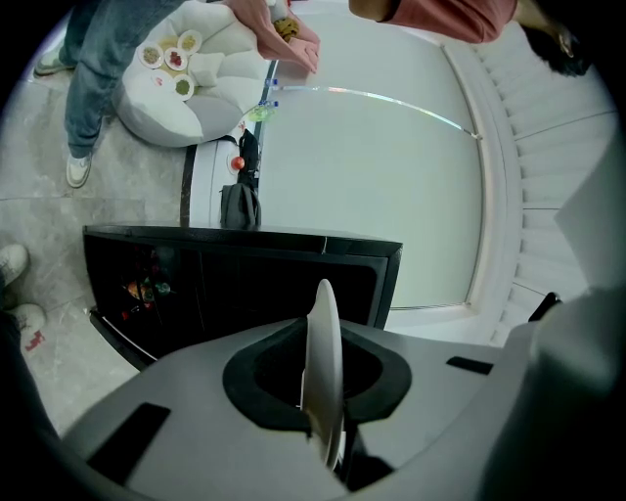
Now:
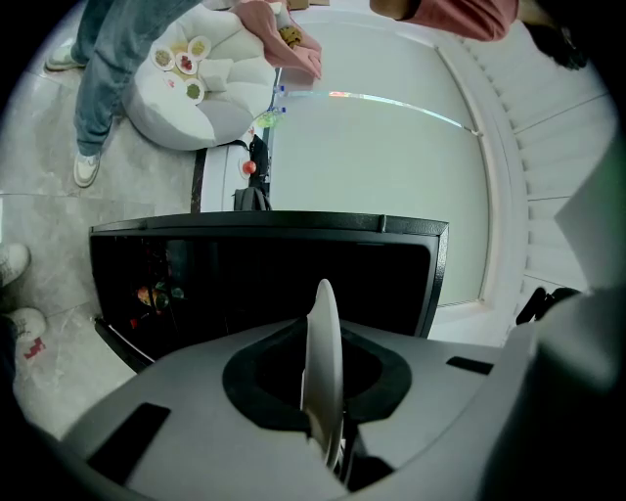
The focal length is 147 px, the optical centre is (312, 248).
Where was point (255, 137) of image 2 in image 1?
[246, 132]
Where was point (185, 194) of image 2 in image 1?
[175, 188]
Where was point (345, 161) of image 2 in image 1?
[336, 159]
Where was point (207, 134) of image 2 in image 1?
[195, 132]
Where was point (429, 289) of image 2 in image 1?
[376, 308]
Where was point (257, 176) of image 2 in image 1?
[246, 172]
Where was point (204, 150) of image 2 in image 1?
[194, 145]
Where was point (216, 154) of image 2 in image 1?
[206, 149]
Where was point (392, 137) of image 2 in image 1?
[386, 136]
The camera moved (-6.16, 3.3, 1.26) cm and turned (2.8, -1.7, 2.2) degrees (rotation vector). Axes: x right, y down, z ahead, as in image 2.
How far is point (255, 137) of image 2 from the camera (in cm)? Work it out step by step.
Match in image 1: (246, 132)
Lens distortion: too large to triangulate
Depth ≈ 83.5 cm
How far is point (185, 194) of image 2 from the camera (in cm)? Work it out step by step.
Match in image 1: (175, 188)
Lens distortion: too large to triangulate
Depth ≈ 72.4 cm
